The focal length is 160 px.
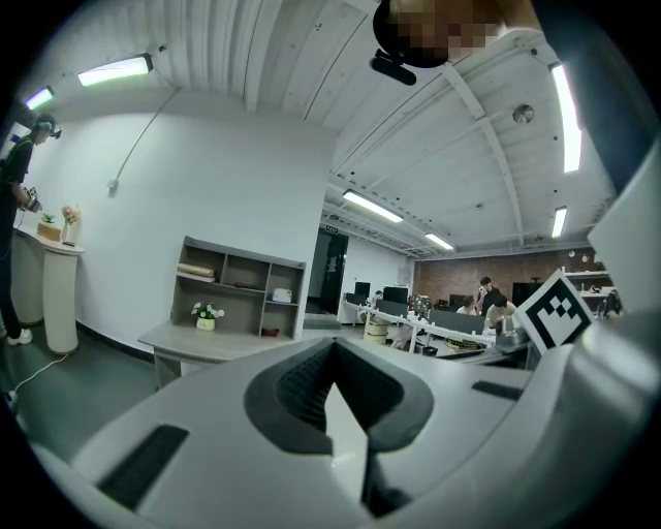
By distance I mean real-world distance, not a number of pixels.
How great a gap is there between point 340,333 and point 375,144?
140.01 inches

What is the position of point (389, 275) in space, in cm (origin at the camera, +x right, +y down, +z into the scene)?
(189.8, 34.2, 480.7)

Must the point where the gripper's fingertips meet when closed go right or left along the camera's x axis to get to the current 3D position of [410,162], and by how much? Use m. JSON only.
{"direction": "right", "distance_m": 1.022}

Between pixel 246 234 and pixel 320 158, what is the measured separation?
1007mm

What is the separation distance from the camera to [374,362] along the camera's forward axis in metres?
0.076

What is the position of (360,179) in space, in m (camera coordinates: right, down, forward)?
(0.471, -1.345, 2.233)

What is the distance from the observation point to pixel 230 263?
0.980 metres

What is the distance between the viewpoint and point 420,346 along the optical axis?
8.819 feet

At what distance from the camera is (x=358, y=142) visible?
1.542 meters

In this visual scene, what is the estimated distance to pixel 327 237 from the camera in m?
4.765

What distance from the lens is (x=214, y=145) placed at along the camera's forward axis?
886 mm

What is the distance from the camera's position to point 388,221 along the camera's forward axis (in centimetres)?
340.5

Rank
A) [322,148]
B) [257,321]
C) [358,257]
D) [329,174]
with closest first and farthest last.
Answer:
1. [257,321]
2. [322,148]
3. [329,174]
4. [358,257]

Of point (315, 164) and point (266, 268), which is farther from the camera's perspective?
point (315, 164)

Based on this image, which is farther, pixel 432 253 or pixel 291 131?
pixel 432 253

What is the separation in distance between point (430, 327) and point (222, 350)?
2295 mm

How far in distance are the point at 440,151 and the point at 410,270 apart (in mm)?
4432

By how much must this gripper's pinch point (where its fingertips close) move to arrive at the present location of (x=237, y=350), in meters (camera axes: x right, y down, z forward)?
(-0.509, 0.407, 0.582)

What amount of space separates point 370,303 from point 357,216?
192.3 centimetres

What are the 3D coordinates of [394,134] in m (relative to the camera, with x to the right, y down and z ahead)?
(0.689, -1.423, 1.333)

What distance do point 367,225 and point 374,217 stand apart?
0.881ft

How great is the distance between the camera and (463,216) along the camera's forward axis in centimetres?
246.5

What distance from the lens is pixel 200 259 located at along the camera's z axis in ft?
2.847

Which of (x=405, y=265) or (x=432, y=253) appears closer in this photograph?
(x=432, y=253)

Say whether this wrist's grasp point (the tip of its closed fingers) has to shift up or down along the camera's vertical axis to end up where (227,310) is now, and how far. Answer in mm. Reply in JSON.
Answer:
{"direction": "down", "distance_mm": 269}

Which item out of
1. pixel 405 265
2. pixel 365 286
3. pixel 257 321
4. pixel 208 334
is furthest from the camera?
pixel 405 265

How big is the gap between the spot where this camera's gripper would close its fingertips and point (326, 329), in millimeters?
3770
